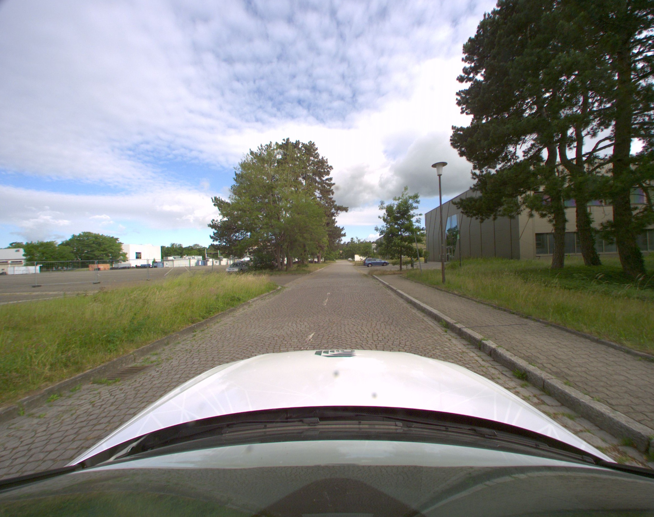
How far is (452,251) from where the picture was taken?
128ft

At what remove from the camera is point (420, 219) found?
20.1 metres

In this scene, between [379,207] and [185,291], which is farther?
[379,207]

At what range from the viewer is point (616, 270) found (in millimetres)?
12202

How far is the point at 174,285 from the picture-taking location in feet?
31.6

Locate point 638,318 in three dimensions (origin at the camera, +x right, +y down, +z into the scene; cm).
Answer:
(508, 100, 405)

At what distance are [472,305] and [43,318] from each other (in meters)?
10.8

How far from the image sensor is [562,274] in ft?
38.2

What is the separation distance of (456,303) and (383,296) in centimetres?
335

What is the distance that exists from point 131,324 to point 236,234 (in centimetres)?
3107

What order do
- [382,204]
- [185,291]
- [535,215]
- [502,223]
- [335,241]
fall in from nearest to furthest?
[185,291] < [535,215] < [382,204] < [502,223] < [335,241]

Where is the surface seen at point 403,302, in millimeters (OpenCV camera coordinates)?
(2600, 1614, 8869)

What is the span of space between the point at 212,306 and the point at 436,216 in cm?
4545

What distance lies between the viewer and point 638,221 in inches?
316

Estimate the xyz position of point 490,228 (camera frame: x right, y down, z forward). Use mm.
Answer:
(18735, -3352, 28793)

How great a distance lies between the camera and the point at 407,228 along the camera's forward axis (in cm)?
2058

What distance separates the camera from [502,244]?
26646 millimetres

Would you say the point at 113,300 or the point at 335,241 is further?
the point at 335,241

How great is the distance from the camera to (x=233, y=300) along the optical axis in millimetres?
8860

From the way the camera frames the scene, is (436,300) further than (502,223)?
No

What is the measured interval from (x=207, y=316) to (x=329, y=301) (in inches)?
155

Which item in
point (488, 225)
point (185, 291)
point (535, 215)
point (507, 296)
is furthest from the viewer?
point (488, 225)

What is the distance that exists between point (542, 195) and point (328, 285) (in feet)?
34.4
